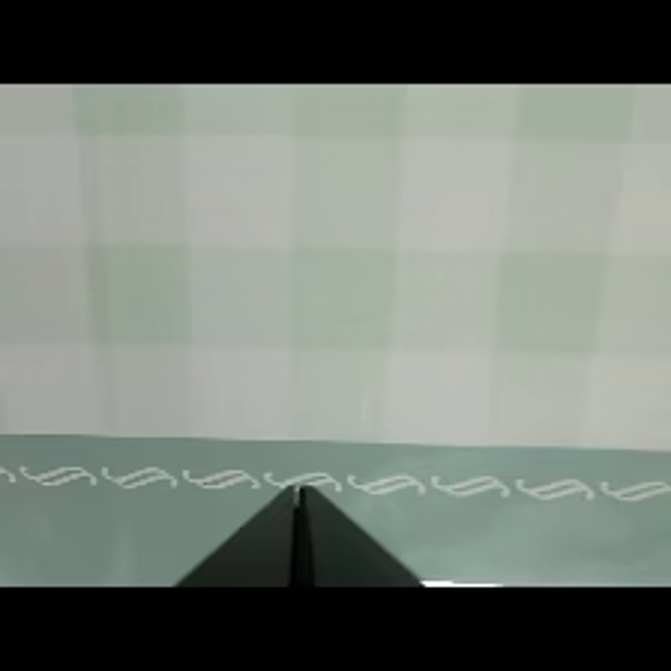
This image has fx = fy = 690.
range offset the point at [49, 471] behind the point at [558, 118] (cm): 4.8
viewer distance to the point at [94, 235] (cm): 27.4
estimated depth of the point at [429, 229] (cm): 27.2
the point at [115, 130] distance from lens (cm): 26.2
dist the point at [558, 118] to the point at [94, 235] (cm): 18.5
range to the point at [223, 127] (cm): 26.0
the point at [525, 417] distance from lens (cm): 29.6
